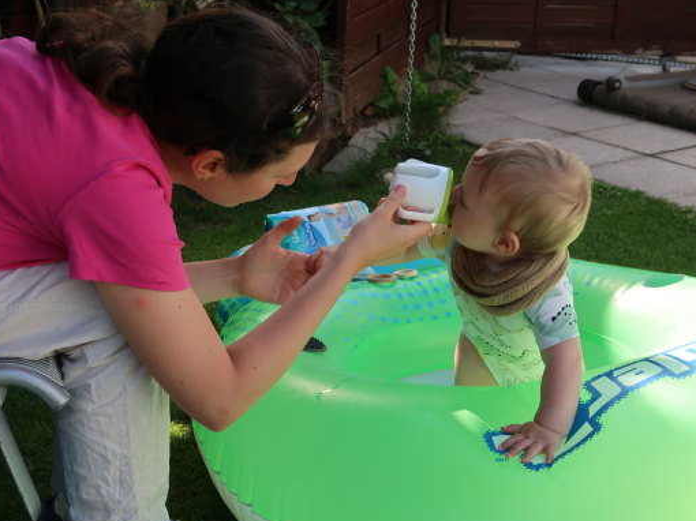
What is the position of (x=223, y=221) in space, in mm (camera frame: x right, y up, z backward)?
(-488, 152, -3989)

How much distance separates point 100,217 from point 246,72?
0.29 m

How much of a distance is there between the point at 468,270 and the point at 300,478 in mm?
618

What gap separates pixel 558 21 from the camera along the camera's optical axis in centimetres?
719

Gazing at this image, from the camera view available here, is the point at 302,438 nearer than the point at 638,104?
Yes

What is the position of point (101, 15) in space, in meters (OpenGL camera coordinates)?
(-0.40, 0.39, -1.64)

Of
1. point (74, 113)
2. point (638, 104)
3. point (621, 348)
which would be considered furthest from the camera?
point (638, 104)

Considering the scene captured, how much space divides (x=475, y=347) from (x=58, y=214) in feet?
4.02

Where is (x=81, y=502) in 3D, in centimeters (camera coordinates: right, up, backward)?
(-42, -38, -161)

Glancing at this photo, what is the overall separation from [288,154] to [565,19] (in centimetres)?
606

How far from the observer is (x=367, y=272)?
9.41 ft

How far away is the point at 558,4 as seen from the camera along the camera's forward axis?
716cm

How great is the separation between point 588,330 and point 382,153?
1986 millimetres

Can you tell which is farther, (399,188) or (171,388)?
(399,188)

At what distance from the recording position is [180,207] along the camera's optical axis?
4.11 meters

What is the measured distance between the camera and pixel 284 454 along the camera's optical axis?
193 centimetres

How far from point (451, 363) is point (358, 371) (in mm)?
325

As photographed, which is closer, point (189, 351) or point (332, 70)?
point (189, 351)

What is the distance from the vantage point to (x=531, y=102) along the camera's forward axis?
5868 millimetres

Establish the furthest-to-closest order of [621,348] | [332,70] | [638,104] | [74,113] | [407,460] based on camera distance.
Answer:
[638,104], [332,70], [621,348], [407,460], [74,113]

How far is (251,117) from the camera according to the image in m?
1.46

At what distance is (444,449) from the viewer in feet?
6.10

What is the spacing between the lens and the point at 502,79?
21.1ft
